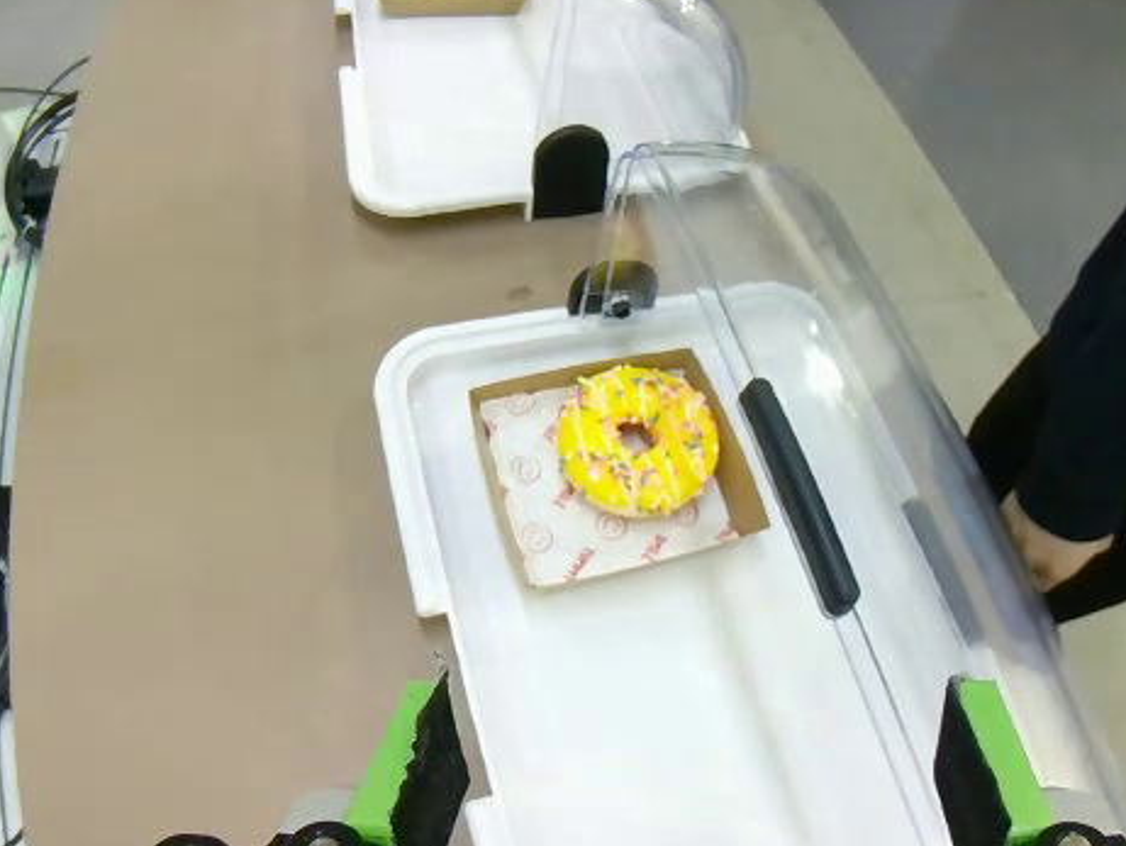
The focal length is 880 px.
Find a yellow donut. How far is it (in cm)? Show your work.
Pixel: (649, 483)
Opposite edges: (556, 441), (717, 441)
Apparent span = 717 - 556 = 161 px
Physical span ≈ 9.2 cm
Distance from the camera = focal length · physical span / apparent span = 880 · 9.2 / 161 = 50.3 cm
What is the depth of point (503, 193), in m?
0.591
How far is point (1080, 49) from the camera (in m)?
2.809
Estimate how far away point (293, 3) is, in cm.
71.5
